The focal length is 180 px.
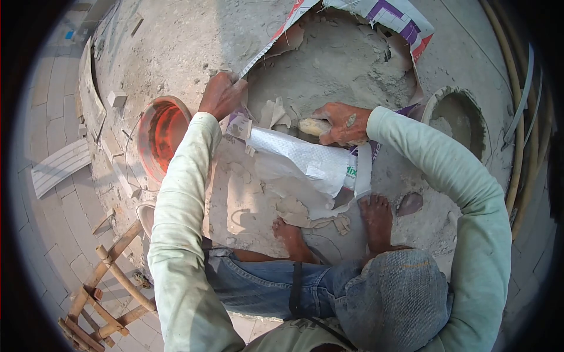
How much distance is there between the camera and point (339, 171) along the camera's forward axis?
0.314 meters

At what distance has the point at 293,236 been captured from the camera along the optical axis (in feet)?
1.740

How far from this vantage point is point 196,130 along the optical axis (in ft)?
0.769

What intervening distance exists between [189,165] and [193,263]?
0.143 meters

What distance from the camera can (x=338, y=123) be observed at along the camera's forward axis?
272mm

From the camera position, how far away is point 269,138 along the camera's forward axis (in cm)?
30.3

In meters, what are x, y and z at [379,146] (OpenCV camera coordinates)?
(0.234, -0.076, 0.413)

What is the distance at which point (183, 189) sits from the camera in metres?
0.220

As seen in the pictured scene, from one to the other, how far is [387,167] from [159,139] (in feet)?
2.287

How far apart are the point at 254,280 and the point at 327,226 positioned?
0.312 meters

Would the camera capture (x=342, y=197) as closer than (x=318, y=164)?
No

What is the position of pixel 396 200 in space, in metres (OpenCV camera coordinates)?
(0.333, 0.074, 0.479)

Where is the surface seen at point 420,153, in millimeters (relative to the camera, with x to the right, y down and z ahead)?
(182, -32, 198)

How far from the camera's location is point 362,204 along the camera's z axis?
0.484 meters

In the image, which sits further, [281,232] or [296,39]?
[281,232]

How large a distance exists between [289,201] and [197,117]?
352mm

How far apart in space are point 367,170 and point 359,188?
4.1cm

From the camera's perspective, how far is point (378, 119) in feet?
0.748

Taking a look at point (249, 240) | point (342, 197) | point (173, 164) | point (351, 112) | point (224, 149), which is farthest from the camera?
point (249, 240)

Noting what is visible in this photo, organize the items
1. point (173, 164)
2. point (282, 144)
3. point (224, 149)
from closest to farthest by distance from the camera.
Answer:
point (173, 164), point (282, 144), point (224, 149)

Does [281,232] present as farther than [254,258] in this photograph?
Yes

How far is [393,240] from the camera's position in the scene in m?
0.530

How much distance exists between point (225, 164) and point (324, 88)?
1.168 ft
